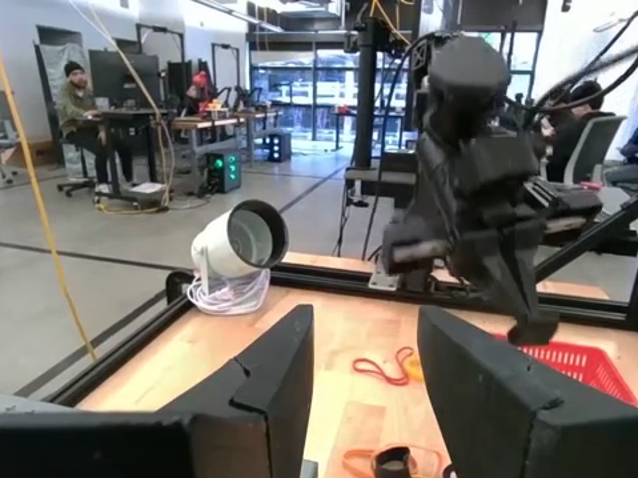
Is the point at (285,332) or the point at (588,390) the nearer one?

The point at (588,390).

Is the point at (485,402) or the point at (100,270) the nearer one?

The point at (485,402).

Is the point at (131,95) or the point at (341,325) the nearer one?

The point at (341,325).

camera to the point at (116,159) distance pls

~460.9 cm.

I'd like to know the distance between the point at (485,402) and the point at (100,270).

~334.1 cm.

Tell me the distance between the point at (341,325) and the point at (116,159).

~459.5 cm.

